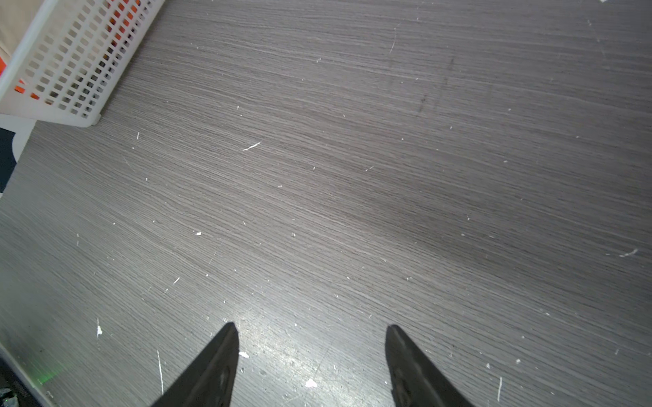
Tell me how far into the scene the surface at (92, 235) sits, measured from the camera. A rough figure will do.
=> 32 cm
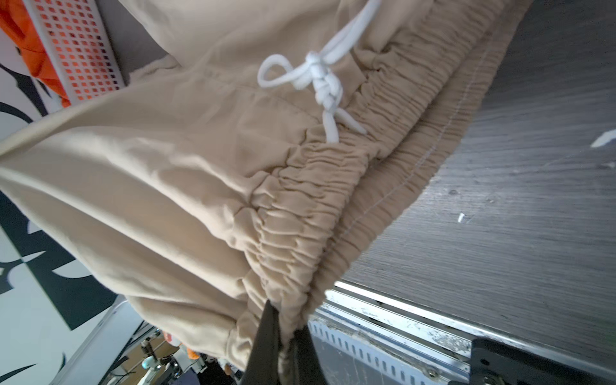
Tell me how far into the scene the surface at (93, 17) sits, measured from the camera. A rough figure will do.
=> 41 cm
